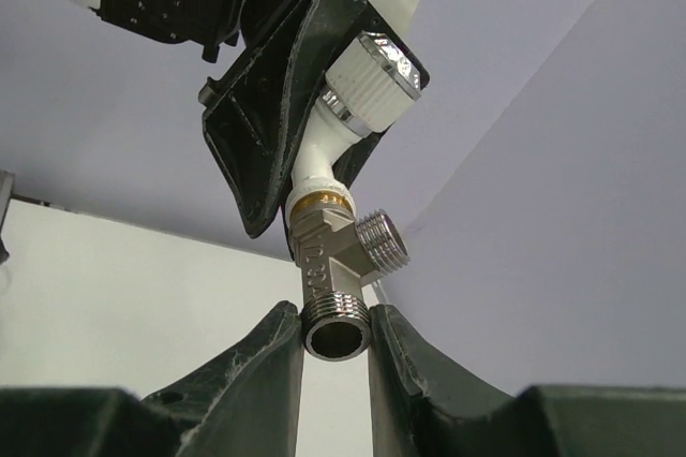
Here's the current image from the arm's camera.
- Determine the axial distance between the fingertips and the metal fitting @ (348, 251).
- 12 mm
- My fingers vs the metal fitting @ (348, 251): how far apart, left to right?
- 4 mm to the right
